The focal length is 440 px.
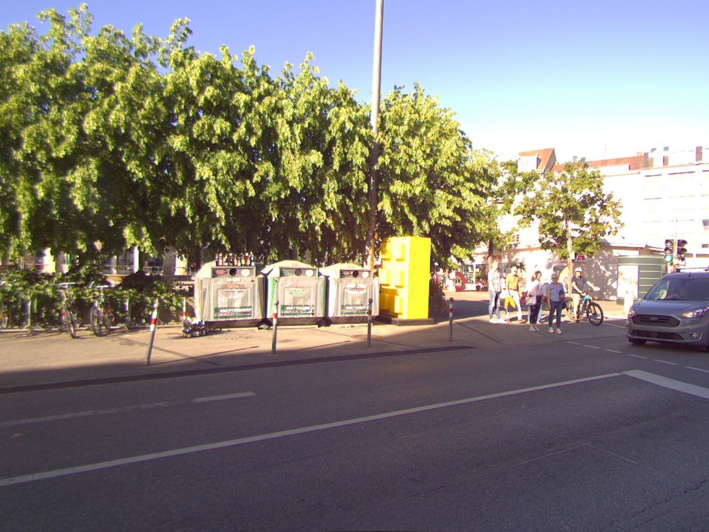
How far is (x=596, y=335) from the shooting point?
1203 cm

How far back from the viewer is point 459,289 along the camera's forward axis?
39.5 meters

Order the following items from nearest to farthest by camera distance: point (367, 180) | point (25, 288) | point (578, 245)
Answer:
point (25, 288) < point (367, 180) < point (578, 245)

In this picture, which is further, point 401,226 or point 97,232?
point 401,226

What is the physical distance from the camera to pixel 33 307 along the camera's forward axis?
974 cm

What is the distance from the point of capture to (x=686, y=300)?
31.8ft

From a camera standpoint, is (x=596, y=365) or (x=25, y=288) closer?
(x=596, y=365)

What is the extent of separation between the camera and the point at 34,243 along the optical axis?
33.9 ft

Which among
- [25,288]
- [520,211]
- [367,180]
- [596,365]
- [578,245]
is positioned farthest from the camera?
[520,211]

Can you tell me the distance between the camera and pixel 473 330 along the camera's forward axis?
470 inches

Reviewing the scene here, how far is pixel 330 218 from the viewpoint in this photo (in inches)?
487

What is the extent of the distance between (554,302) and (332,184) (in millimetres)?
7087

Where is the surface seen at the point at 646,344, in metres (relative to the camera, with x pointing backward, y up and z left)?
(-10.37, -1.85, -7.19)

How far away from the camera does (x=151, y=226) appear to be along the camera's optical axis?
11.9 metres

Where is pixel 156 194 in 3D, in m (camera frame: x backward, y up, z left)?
(-11.04, 1.68, 4.87)

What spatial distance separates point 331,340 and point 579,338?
6845mm

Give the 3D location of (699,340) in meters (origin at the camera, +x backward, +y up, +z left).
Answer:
(-9.02, -1.54, -7.43)

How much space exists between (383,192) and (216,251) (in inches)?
219

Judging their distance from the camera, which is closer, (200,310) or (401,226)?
(200,310)

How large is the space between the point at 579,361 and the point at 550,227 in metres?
17.4

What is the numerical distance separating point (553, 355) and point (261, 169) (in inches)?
311

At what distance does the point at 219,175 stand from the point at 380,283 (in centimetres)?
545

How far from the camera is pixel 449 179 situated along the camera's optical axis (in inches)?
539
